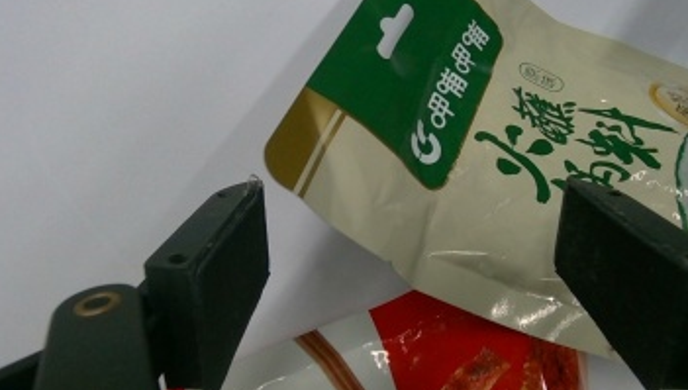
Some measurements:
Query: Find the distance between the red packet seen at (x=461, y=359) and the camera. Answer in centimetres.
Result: about 11.4 centimeters
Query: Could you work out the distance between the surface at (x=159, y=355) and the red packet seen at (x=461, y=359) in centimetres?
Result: about 7.8 centimeters
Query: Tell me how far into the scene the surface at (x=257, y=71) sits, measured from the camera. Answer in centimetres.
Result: about 16.8 centimeters
